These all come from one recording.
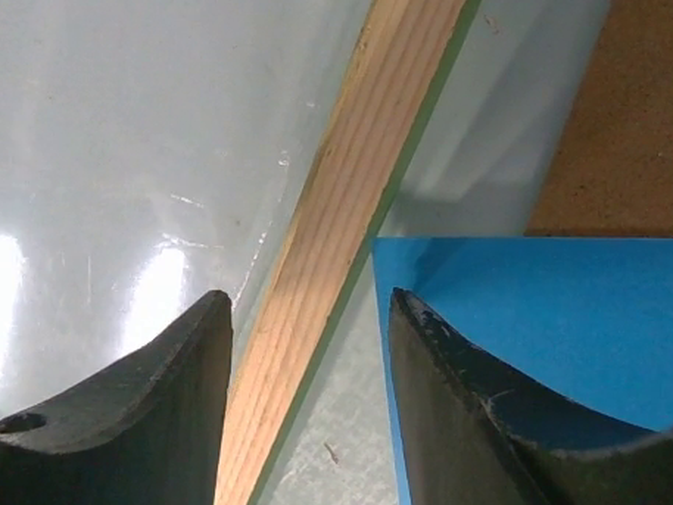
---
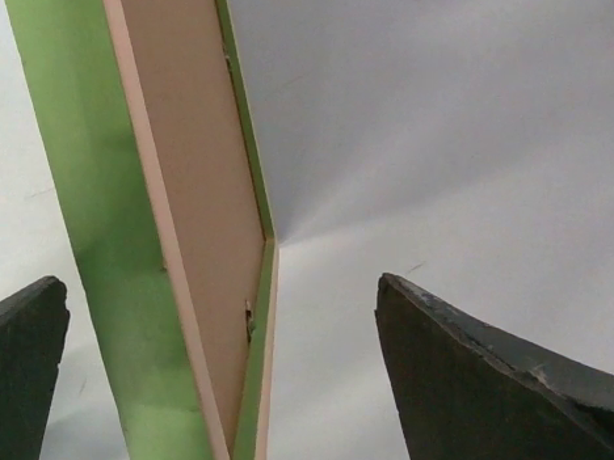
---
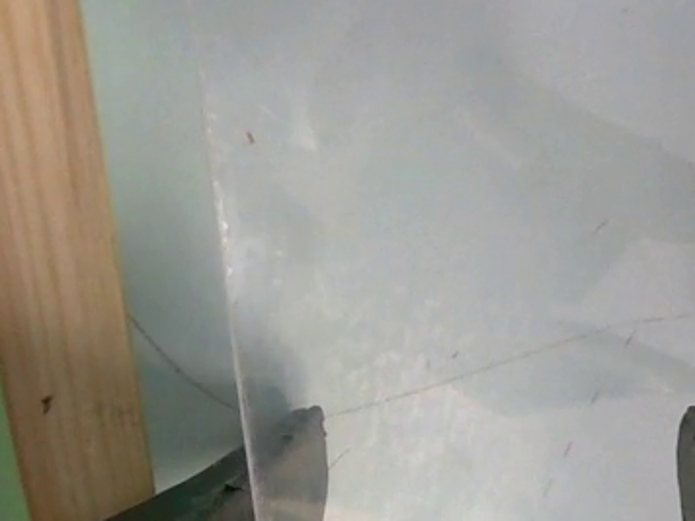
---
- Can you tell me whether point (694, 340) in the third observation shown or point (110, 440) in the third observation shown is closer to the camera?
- Point (110, 440) in the third observation shown.
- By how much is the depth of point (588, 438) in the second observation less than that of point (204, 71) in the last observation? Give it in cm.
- 6.0 centimetres.
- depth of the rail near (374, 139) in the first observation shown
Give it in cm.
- 14.0 centimetres.
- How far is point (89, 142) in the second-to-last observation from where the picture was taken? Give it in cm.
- 11.1 centimetres.
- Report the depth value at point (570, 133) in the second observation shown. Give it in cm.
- 61.3 centimetres.
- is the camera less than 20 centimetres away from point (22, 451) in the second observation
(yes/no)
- Yes.
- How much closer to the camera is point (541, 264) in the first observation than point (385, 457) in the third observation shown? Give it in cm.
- 2.5 centimetres.
